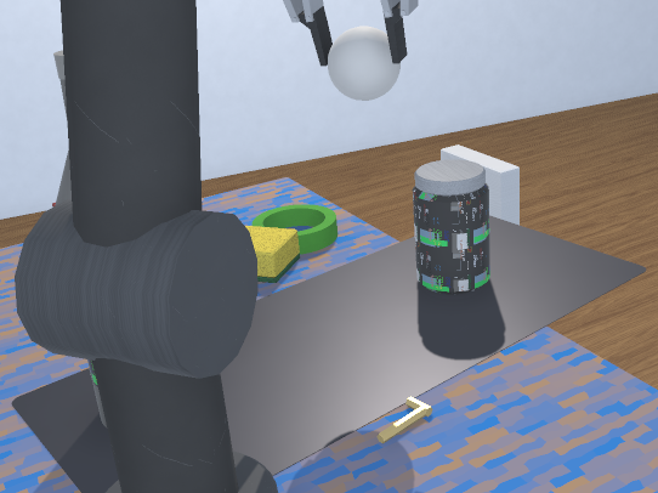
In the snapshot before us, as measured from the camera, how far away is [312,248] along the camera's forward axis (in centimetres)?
99.3

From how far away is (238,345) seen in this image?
0.502 m

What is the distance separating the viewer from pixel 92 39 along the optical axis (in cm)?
43.3

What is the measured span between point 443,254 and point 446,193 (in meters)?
0.064

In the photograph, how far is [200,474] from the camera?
0.514 metres

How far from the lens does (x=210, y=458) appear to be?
0.516 m

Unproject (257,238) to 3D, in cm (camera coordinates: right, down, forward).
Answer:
(-7.9, -0.9, 95.2)

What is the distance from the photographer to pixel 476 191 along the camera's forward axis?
2.712 feet

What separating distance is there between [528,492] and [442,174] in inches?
13.68

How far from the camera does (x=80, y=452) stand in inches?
26.68

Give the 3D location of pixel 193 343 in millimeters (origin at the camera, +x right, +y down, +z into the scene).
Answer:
(-72, 51, 457)

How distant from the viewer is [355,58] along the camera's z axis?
73.6 cm

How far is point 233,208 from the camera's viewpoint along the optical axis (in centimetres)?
115.2

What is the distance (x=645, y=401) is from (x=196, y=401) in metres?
0.372

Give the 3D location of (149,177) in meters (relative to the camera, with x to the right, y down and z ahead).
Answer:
(-0.094, -0.036, 0.449)
